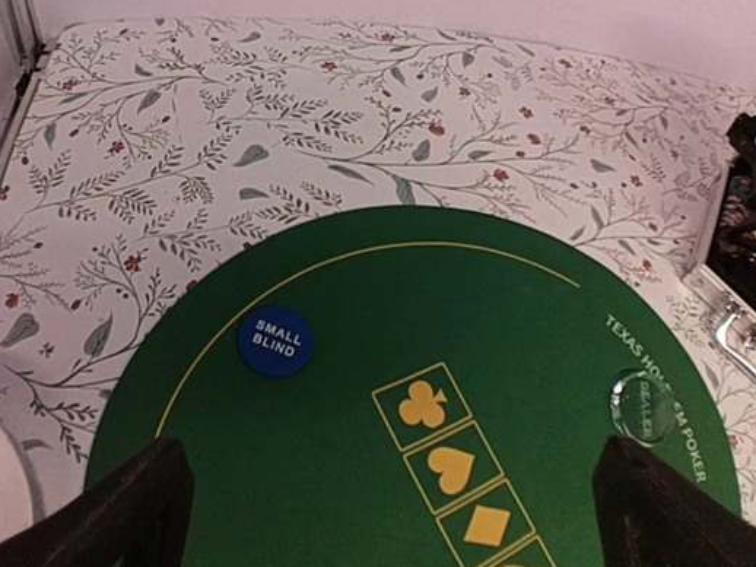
In the camera view, is neither 'the gripper is left of the blue disc' nor 'the blue disc is right of the gripper' false?
Answer: no
Would it be wrong to say the gripper is to the left of the blue disc in the wrist camera image?
Answer: yes
